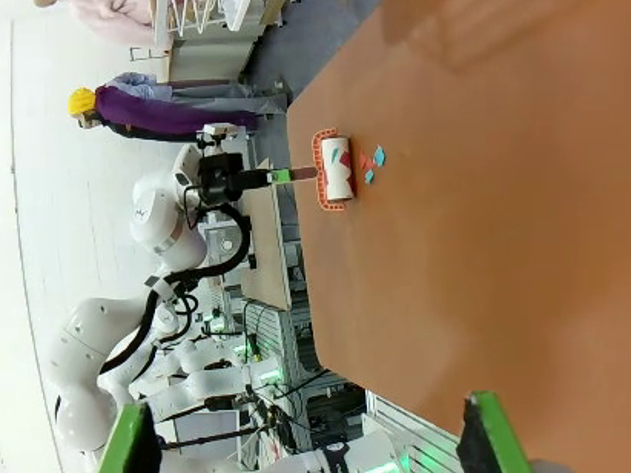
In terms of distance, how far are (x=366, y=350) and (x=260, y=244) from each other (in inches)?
48.93

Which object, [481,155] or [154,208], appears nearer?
[481,155]

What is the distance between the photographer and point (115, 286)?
10.390 feet

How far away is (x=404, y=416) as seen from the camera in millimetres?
1022

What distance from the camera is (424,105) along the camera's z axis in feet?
2.369

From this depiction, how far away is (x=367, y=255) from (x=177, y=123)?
7.079 feet

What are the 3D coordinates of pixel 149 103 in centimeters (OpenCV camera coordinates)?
(-87.7, -71.5, 281.9)

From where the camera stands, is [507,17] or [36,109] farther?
[36,109]

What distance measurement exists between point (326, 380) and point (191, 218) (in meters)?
1.300

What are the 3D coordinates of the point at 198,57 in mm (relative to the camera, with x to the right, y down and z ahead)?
(-708, -1101, 3241)

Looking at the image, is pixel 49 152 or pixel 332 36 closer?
pixel 332 36

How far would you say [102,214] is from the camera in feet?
10.459

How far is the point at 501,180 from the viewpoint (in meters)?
0.573

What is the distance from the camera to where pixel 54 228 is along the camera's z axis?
122.22 inches

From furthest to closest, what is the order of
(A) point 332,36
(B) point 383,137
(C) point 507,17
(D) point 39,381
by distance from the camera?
(D) point 39,381
(A) point 332,36
(B) point 383,137
(C) point 507,17

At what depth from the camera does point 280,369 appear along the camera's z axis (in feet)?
6.944

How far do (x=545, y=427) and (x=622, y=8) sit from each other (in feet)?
1.343

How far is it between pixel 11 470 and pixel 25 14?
9.658ft

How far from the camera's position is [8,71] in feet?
10.211

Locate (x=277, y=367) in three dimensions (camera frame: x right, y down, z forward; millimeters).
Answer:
(-153, 519, 2159)

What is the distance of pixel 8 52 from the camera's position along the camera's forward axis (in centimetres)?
312.2

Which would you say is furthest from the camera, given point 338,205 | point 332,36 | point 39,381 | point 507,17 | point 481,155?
point 39,381

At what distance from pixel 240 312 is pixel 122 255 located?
2.611 feet
